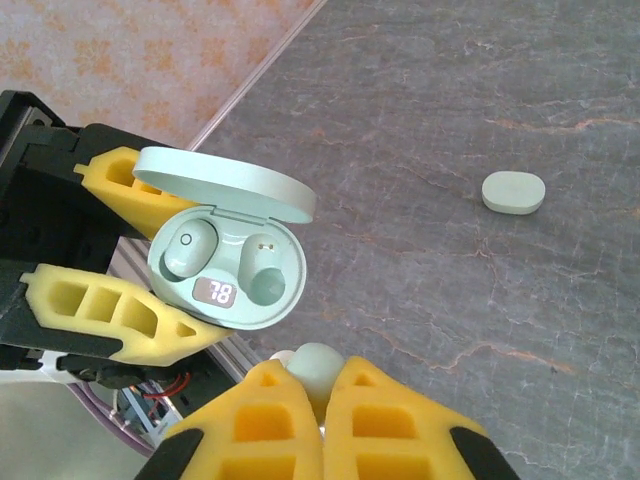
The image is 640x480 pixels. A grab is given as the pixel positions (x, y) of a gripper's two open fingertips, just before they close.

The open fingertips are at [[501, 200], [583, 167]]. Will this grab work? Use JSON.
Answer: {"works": false, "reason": "finger_hits_object"}

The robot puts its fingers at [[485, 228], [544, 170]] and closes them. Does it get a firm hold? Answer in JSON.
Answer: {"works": true}

